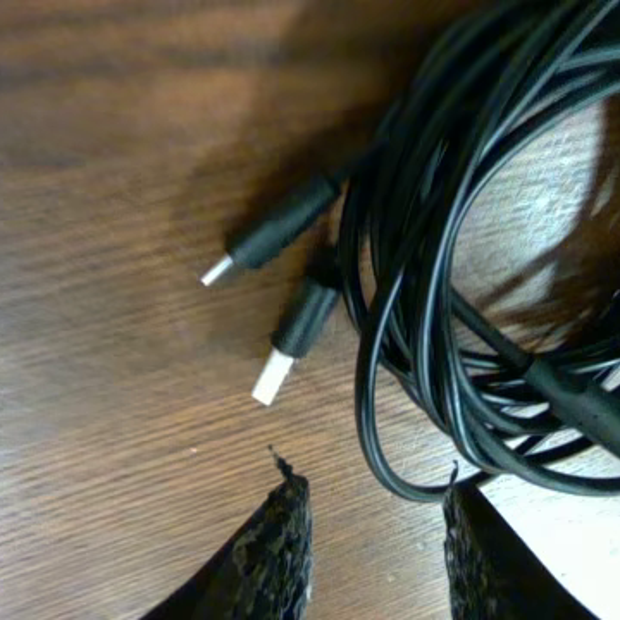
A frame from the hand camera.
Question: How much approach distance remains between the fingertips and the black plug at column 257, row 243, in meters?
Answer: 0.026 meters more.

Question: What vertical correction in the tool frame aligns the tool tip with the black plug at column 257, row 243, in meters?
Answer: It's 0.038 meters up.

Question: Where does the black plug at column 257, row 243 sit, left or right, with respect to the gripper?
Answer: Easy: left.

